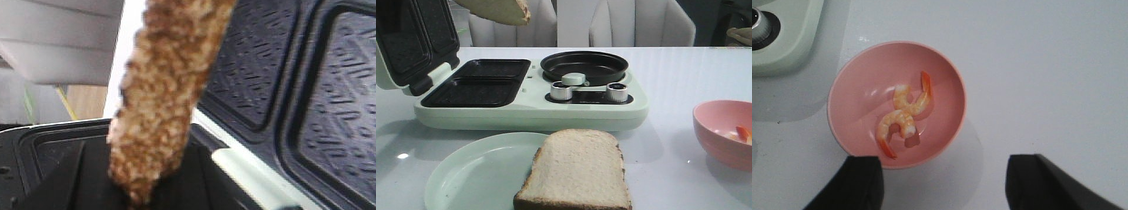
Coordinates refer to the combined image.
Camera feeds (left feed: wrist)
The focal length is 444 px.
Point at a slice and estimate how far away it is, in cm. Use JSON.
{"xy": [191, 32], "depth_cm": 8.2}
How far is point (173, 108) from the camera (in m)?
0.09
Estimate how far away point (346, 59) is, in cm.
27.9
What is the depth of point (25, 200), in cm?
8.4
